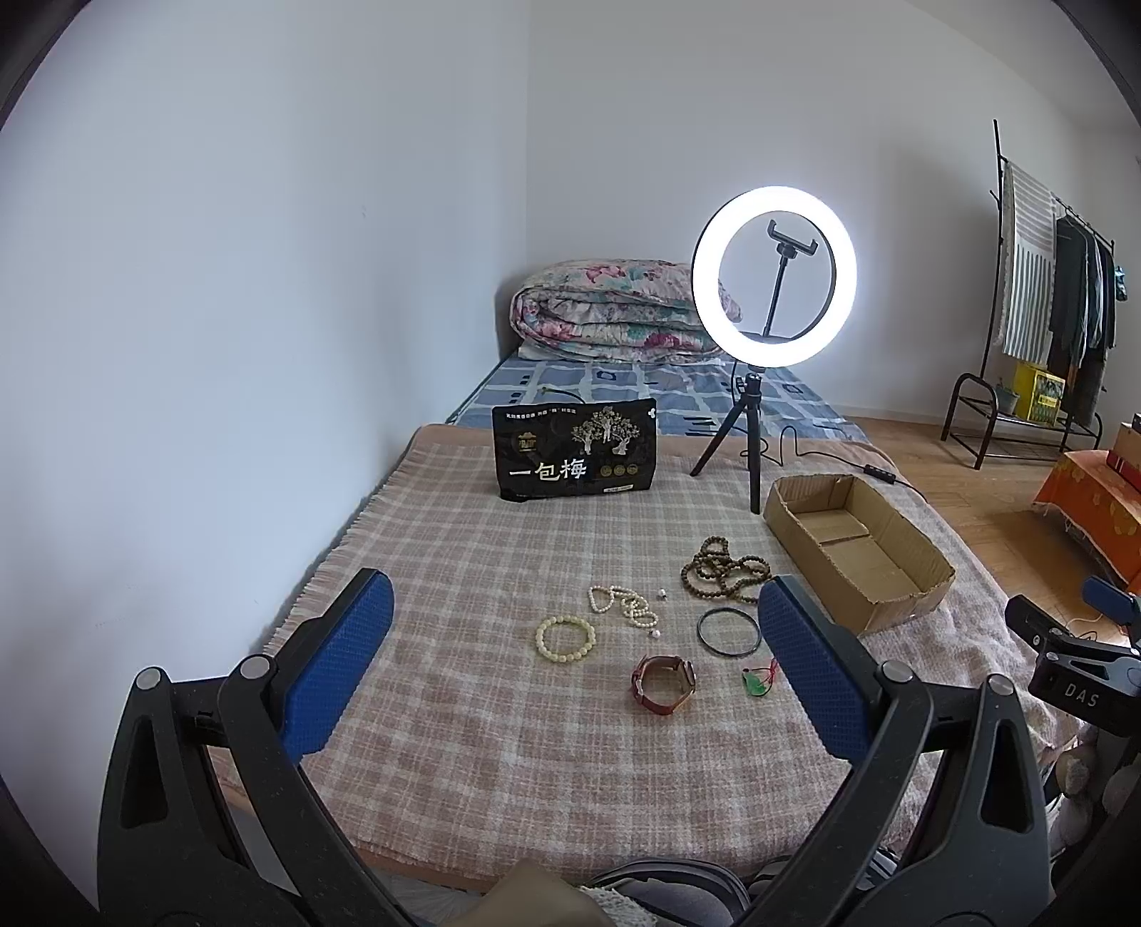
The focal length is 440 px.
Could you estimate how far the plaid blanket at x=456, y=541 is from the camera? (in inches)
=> Roughly 21.5 in
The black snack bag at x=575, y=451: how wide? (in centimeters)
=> Roughly 13.8 cm
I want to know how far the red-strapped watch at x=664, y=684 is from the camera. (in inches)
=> Roughly 14.3 in
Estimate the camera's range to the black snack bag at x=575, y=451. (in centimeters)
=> Roughly 63.2 cm
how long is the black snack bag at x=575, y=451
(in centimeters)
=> Roughly 23.6 cm
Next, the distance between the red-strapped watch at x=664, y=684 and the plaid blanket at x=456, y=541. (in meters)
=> Roughly 0.314 m
